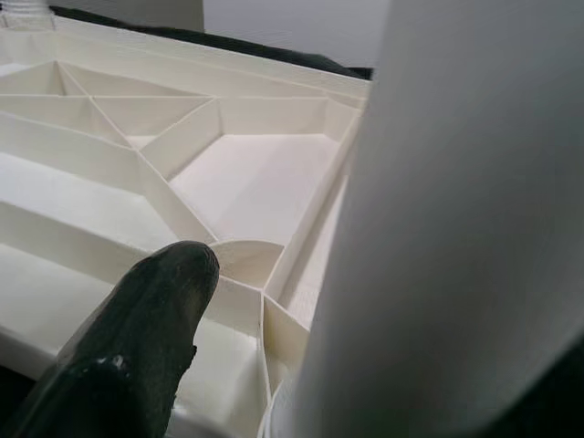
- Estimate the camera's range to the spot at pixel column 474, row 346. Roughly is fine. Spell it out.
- Fifty-two millimetres
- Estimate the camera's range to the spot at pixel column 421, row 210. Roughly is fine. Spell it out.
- Ninety-two millimetres
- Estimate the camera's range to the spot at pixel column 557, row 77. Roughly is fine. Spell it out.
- Seventy millimetres
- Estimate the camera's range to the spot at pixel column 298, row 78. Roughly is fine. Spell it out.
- Three hundred forty-three millimetres
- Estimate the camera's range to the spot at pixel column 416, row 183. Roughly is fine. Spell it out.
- Ninety-seven millimetres
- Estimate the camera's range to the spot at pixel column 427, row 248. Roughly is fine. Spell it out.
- Sixty millimetres
